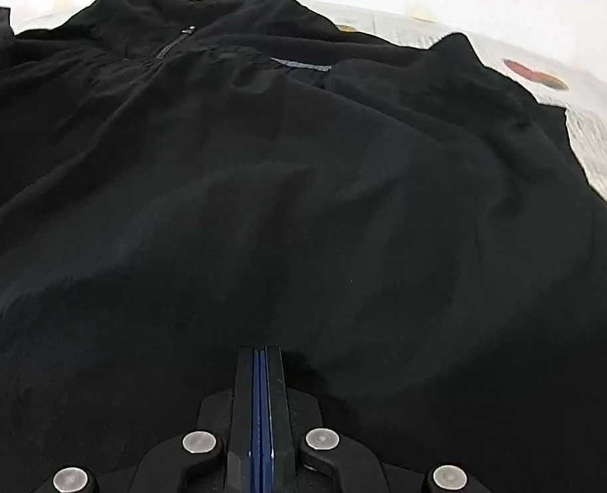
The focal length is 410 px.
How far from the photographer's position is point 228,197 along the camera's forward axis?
5.70 inches

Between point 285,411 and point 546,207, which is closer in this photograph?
point 285,411

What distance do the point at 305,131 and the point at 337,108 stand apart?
2.1cm

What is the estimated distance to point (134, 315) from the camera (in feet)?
0.394

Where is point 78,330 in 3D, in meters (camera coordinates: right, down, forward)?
(-0.070, 0.027, 0.114)

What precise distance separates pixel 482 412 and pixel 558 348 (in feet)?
0.130

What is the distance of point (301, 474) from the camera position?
71 mm

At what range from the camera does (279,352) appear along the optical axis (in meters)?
0.112

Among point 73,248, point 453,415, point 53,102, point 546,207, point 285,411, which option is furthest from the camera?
point 53,102

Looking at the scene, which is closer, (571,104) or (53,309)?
(53,309)

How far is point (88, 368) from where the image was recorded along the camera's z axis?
108 mm

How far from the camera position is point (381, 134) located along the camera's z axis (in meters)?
0.179

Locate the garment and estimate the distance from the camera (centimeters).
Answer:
(244, 215), 14.2 centimeters

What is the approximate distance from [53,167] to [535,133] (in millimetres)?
243

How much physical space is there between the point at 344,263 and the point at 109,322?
0.079m

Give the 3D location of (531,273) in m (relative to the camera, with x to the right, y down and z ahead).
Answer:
(0.086, 0.009, 0.137)

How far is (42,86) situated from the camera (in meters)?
0.200

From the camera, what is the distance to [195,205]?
0.463 ft
